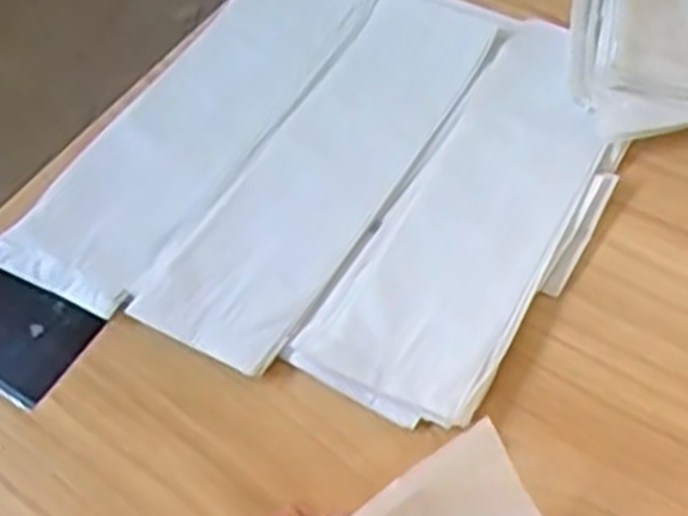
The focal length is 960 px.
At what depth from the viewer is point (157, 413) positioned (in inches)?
19.18

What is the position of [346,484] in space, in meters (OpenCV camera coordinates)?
(0.002, 0.102, 0.449)

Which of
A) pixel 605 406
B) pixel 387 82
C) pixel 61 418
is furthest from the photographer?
pixel 387 82

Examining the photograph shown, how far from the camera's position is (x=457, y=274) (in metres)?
0.481

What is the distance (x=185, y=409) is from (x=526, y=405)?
0.537 ft

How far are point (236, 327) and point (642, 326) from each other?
0.201m

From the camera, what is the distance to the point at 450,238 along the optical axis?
49.6cm

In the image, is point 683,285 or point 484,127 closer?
point 683,285

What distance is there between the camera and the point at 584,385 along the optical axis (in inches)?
17.65

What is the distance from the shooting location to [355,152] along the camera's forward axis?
53.9cm

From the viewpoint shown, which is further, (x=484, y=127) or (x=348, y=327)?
(x=484, y=127)

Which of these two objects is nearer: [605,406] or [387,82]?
[605,406]

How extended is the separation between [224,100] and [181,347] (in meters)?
0.163

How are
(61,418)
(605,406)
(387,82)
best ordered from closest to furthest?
(605,406)
(61,418)
(387,82)

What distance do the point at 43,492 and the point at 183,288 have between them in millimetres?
113

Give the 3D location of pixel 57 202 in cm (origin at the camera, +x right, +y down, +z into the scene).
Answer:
(-15.8, -3.2, 57.2)

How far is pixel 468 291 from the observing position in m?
0.473

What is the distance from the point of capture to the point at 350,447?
0.458 meters

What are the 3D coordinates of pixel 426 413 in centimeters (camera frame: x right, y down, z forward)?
(3.8, 7.1, 44.5)

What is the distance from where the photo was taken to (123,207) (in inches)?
21.70

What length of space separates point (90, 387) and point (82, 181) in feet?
0.422

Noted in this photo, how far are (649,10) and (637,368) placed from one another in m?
0.200

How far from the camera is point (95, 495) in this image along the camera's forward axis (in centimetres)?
47.1
